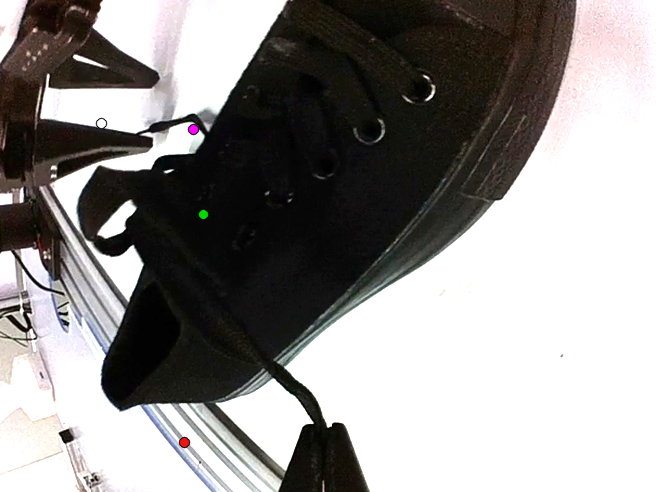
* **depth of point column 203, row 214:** 0.115 m
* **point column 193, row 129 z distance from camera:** 0.194 m
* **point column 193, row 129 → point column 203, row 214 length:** 0.103 m
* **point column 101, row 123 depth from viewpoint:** 0.278 m
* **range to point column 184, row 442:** 0.235 m
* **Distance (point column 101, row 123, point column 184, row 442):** 0.274 m
